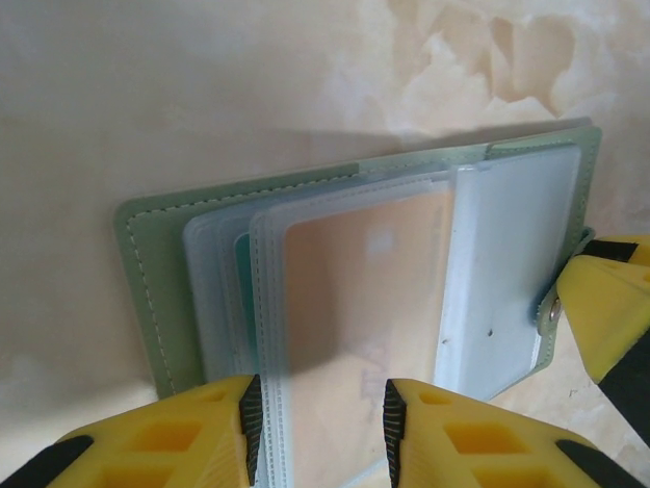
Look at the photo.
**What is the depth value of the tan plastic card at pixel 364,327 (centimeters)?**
11.2

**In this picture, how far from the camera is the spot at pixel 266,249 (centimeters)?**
9.1

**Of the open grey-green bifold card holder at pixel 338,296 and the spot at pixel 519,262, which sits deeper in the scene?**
spot at pixel 519,262

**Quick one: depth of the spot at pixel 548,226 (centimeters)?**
14.8

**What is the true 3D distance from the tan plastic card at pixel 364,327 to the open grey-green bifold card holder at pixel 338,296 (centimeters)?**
1.5

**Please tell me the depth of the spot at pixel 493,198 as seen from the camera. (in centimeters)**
12.7

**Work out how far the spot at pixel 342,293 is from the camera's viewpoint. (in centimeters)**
10.4

